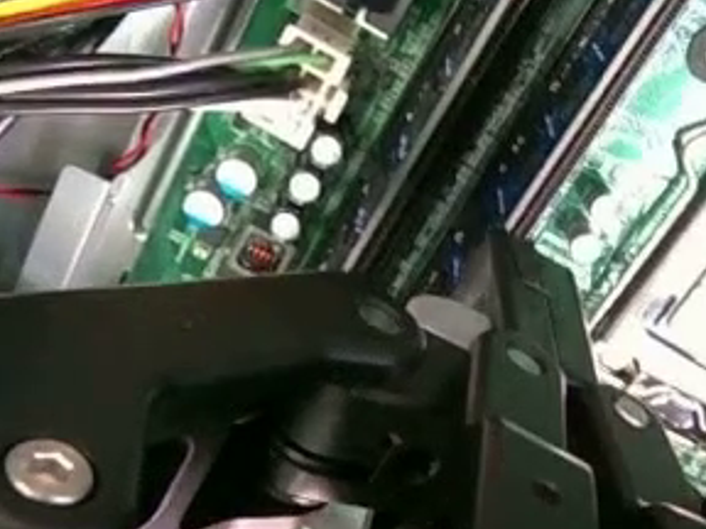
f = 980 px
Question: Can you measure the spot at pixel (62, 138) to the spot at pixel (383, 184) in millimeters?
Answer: 77 mm.

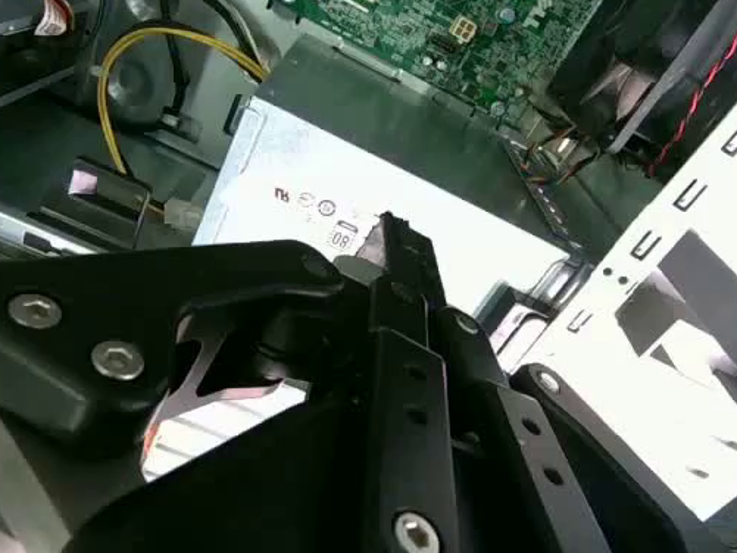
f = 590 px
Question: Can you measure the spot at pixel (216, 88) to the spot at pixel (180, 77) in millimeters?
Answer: 22 mm.

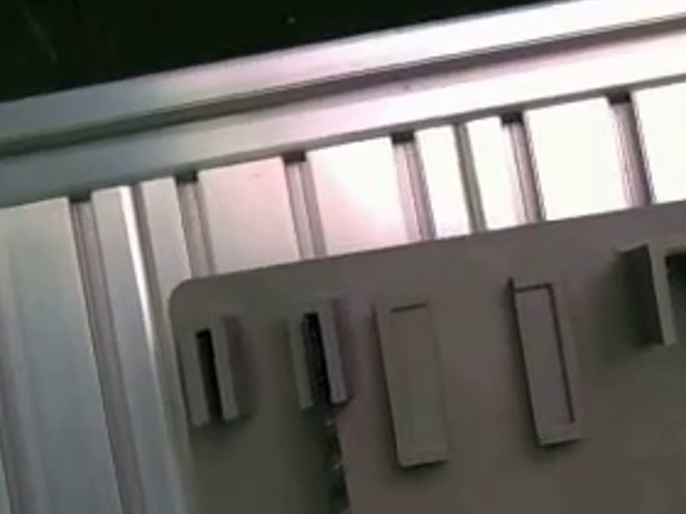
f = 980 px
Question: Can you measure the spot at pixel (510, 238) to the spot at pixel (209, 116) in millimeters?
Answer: 118 mm.

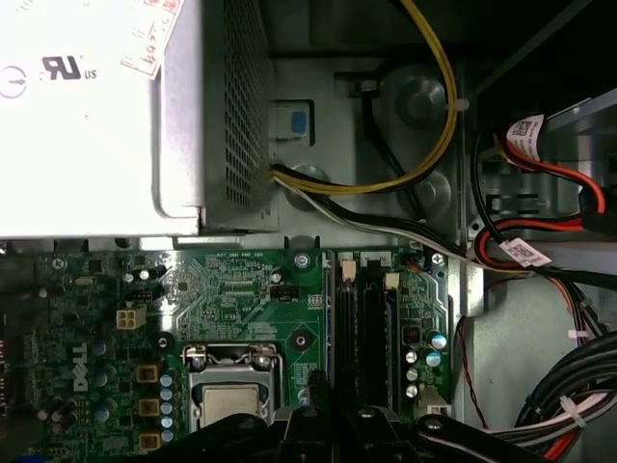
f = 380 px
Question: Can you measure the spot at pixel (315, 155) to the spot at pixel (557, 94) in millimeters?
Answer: 116 mm.

